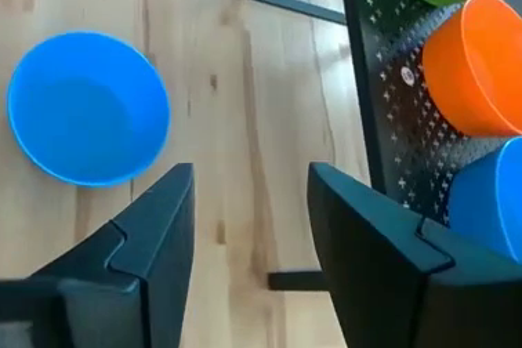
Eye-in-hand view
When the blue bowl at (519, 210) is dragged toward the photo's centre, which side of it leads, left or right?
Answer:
left
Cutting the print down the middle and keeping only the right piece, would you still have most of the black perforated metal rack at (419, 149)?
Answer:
yes
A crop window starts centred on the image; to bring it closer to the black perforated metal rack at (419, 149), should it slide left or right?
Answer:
right
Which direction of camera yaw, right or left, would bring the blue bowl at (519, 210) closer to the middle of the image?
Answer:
right
